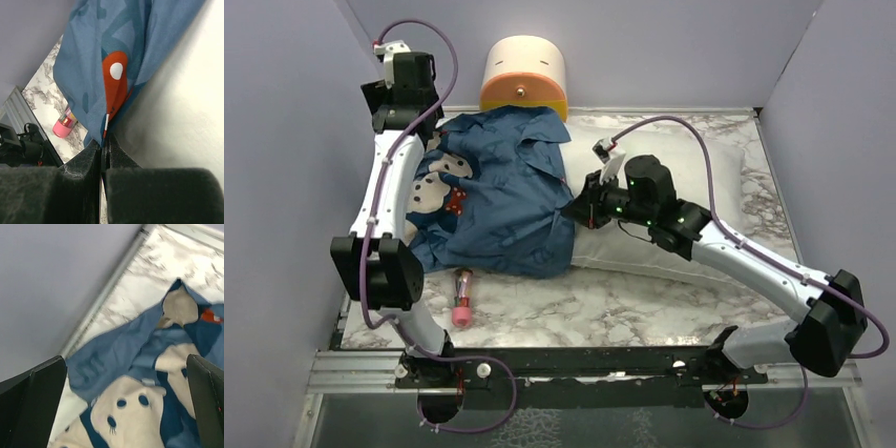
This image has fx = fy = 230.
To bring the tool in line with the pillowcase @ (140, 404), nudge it right.
